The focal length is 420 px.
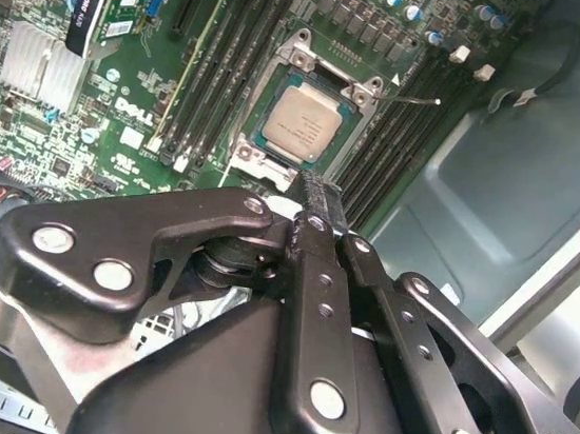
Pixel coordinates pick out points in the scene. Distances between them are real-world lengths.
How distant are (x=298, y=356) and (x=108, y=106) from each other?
0.873 ft

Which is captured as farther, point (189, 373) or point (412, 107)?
point (412, 107)

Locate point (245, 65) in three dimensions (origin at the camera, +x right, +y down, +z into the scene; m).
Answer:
(-0.029, -0.098, 0.269)

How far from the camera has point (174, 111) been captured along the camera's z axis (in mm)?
279

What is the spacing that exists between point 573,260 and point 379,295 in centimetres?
10.8

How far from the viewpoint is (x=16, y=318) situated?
6.6cm

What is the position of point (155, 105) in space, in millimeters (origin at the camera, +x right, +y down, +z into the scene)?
(-91, -76, 281)

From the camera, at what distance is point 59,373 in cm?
6.0

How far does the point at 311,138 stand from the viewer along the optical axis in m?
0.286

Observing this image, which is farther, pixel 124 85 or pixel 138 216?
pixel 124 85

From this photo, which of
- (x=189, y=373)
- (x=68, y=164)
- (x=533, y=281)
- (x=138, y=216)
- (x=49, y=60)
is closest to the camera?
(x=189, y=373)

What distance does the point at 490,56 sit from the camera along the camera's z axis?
27.3cm

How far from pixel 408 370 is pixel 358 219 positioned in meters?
0.246

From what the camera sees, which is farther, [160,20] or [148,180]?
[148,180]

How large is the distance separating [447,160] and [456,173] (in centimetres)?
2.0

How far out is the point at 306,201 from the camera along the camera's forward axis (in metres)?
0.144

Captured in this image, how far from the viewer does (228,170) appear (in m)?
0.305

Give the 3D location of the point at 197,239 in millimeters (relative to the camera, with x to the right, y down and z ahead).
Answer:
(-21, 5, 95)

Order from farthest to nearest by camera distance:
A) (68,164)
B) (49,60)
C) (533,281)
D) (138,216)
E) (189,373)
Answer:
(68,164) > (49,60) > (533,281) > (138,216) > (189,373)

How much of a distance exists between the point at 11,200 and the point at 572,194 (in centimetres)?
35.9

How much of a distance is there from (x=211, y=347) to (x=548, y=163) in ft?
0.666

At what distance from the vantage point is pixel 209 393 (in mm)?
61

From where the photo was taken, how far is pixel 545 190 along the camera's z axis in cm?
20.1
